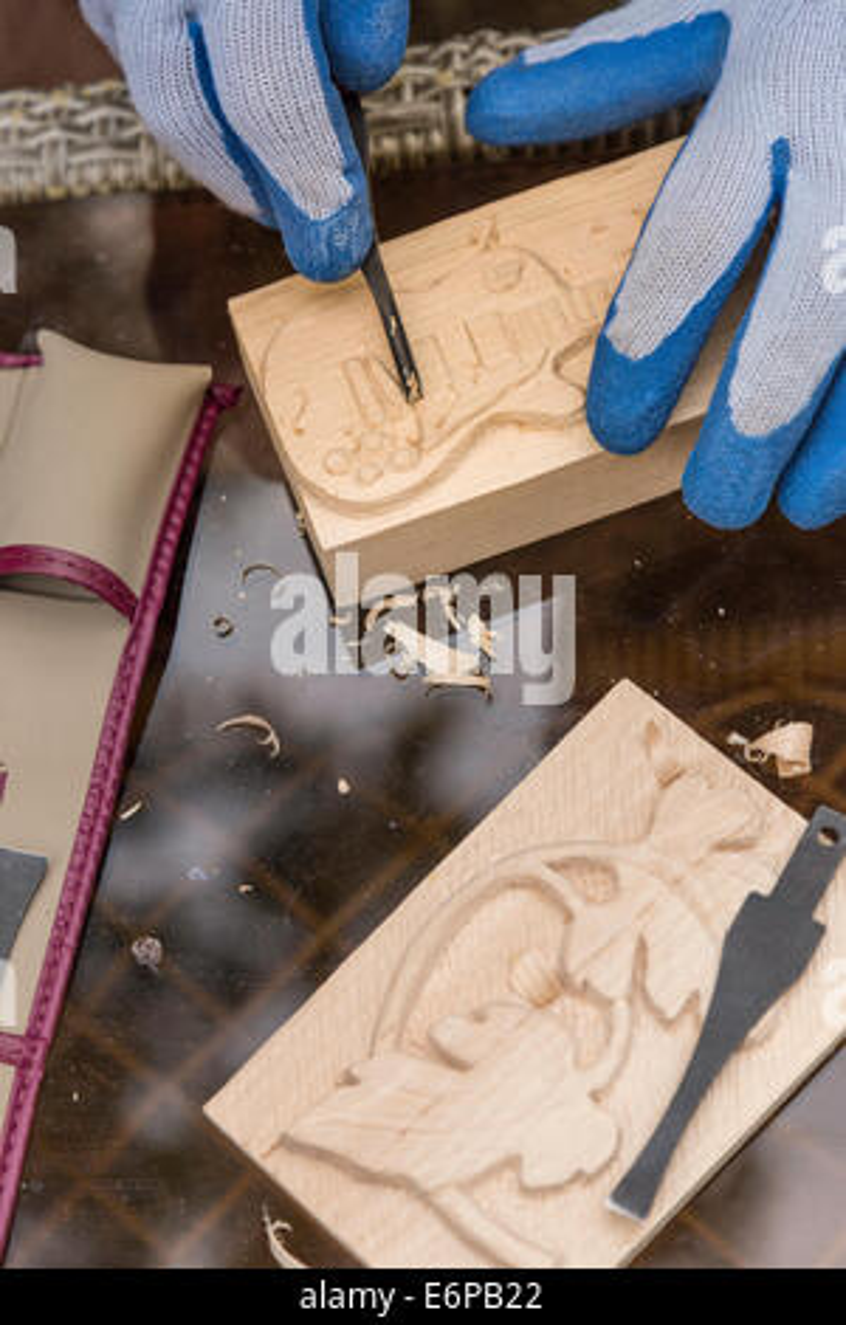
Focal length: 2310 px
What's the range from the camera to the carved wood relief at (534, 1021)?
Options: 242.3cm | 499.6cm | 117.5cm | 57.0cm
57.0cm
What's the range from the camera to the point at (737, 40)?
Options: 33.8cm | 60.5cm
60.5cm
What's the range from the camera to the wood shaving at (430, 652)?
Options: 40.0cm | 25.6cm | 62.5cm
62.5cm
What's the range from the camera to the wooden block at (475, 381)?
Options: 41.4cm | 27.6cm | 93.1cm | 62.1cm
62.1cm
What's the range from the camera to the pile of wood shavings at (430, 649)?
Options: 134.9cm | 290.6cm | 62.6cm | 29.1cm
62.6cm
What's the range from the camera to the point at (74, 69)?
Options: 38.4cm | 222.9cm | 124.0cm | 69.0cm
69.0cm
